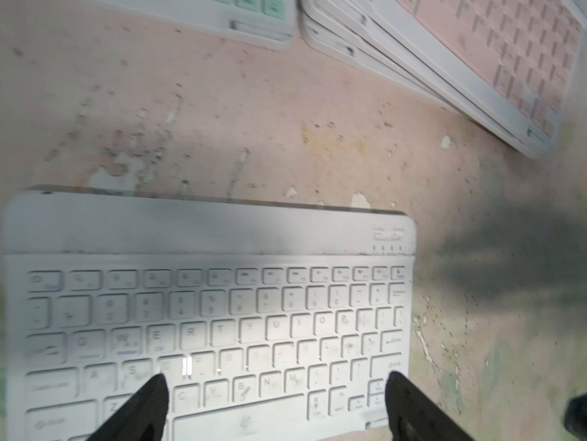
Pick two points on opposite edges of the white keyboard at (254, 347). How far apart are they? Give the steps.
Actual span ≈ 24.9 cm
Edges: (7, 346), (408, 348)
Span in pixels = √((408 − 7)² + (348 − 346)²) = 401 px
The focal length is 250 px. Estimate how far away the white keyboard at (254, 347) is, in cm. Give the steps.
Depth = focal length × actual span / span in pixels = 250 × 24.9 / 401 = 15.5 cm
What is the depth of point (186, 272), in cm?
14.2
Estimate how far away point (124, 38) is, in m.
0.128
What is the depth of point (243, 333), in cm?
15.4
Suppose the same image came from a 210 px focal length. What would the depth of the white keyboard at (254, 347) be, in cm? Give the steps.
Depth = focal length × actual span / span in pixels = 210 × 24.9 / 401 = 13.0 cm
